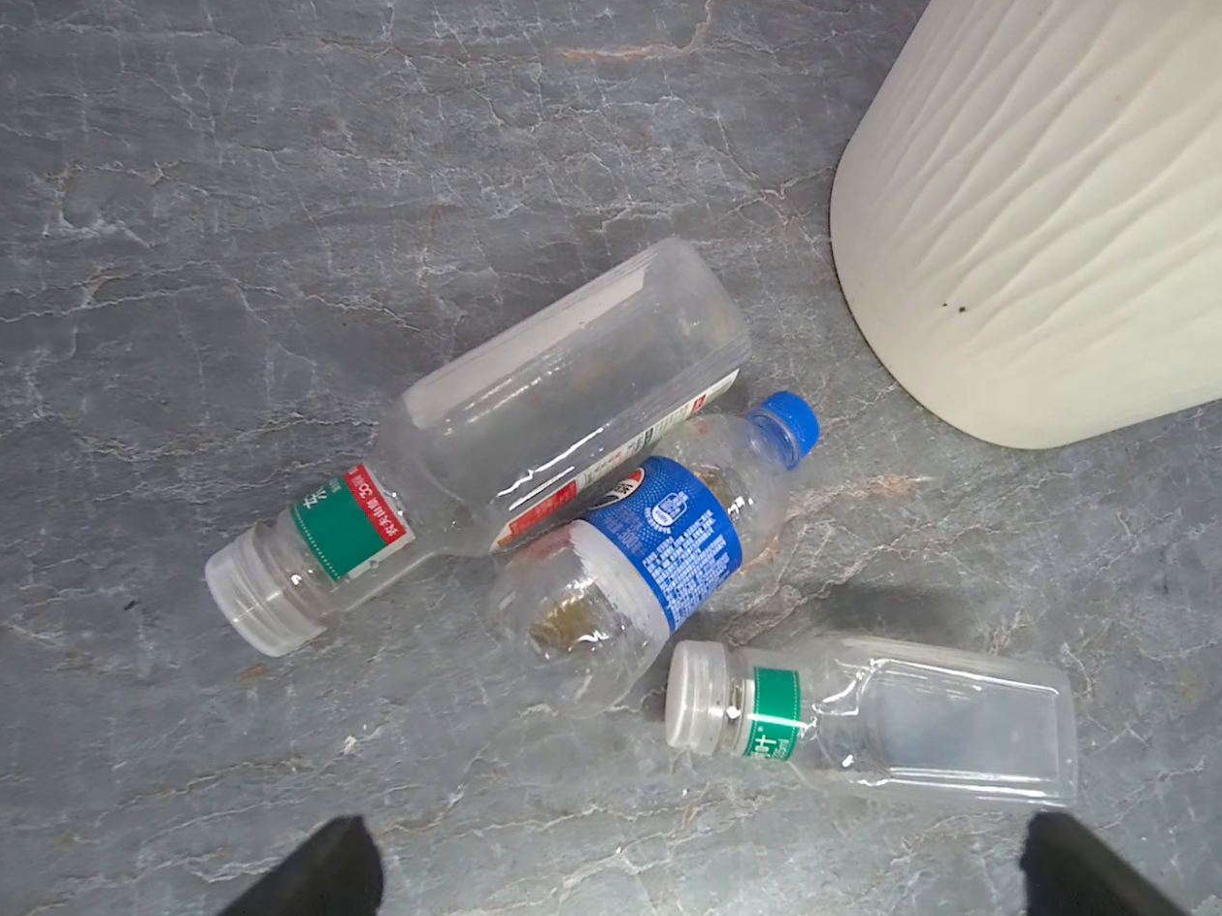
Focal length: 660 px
If this photo were flipped top-to-bottom, would the blue label seen at (x=658, y=516) be to the right or left of the red-green label seen at (x=354, y=529)?
[A] right
[B] left

A

Select true or false: the red-green label seen at (x=354, y=529) would be the longer one if set beside the small bottle seen at (x=891, y=719).
[A] false
[B] true

A

If a flashlight at the green label seen at (x=775, y=719) were aimed straight at the red-green label seen at (x=354, y=529), which way across the photo would its beam point, left or right?
[A] right
[B] left

B

If this photo were printed on thin paper and viewed through the back against a light, would the blue label seen at (x=658, y=516) appear to the left or right of the small bottle seen at (x=891, y=719)?
[A] right
[B] left

A

In a Cartesian frame with y pointing up over the image, would subtracting the y of the small bottle seen at (x=891, y=719) from the y of the blue label seen at (x=658, y=516) give a negative or positive number?
[A] negative
[B] positive

B

If the robot collected items in top-down order as shown in the photo, which of the small bottle seen at (x=891, y=719) or the red-green label seen at (x=354, y=529) would be collected earlier?
[A] the small bottle
[B] the red-green label

B

